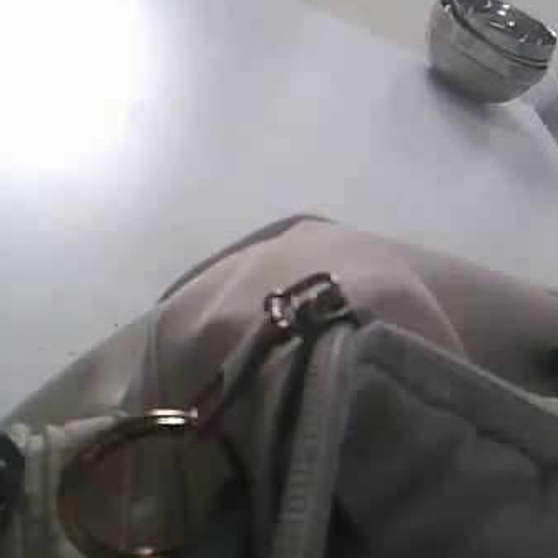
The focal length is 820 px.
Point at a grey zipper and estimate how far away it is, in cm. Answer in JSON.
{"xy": [296, 515], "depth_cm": 10.2}
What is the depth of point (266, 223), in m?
0.559
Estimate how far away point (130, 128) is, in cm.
57.0
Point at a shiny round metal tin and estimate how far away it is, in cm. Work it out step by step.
Location: (490, 45)
Edge pixels: (426, 29), (546, 69)
Span in pixels = √((546 − 426)² + (69 − 29)²) = 126 px
Actual span ≈ 14.7 cm
Depth = focal length × actual span / span in pixels = 820 × 14.7 / 126 = 95.7 cm
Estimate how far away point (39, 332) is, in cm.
38.5
